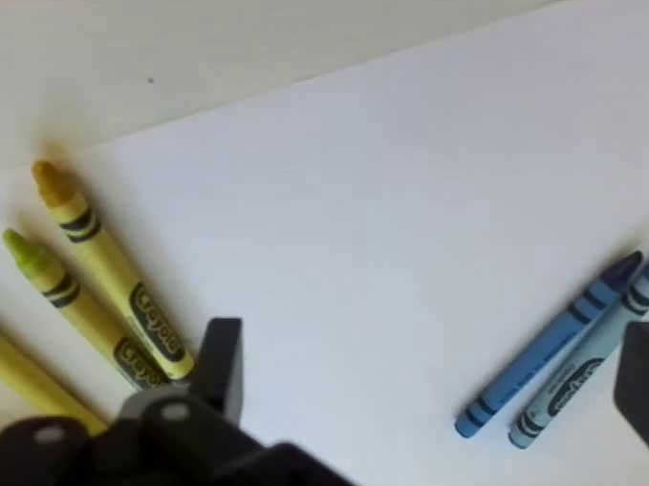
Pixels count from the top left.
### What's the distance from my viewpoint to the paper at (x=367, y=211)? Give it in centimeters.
Roughly 18.8 cm

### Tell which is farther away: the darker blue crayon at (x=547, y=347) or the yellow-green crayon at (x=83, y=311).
The darker blue crayon

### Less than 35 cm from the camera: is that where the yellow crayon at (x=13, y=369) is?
Yes

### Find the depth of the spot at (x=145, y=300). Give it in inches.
Roughly 7.3 in

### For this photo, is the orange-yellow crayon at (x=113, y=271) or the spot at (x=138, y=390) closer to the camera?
The orange-yellow crayon at (x=113, y=271)

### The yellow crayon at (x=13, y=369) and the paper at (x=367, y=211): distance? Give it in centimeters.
Roughly 10.7 cm

